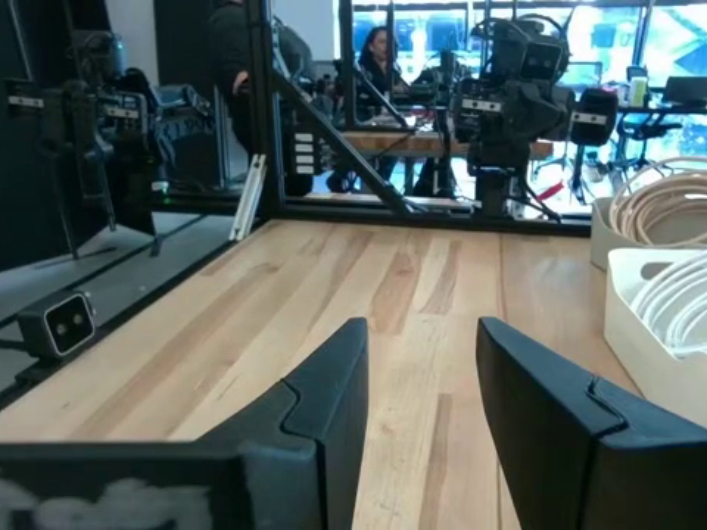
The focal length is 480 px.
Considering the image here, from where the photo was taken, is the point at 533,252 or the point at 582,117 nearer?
the point at 582,117

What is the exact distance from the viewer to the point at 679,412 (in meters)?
0.300

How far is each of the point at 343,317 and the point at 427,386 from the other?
13.8 cm

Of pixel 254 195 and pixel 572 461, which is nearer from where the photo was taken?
pixel 572 461

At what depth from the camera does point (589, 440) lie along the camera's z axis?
6.2cm

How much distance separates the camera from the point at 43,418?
14.33 inches

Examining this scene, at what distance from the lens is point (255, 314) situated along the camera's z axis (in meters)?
0.507

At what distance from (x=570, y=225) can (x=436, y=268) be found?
252 mm

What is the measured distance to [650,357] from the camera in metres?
0.338

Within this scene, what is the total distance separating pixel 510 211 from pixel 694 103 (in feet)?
12.652

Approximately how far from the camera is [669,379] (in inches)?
12.17

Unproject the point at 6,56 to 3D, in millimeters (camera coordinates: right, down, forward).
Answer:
(-1216, -735, 1763)

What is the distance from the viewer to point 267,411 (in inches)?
2.60

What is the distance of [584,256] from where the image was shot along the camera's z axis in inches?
24.90

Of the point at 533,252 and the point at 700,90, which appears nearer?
the point at 533,252

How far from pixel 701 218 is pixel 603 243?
0.109 metres

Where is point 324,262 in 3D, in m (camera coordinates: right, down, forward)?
(-0.036, -0.003, 0.634)

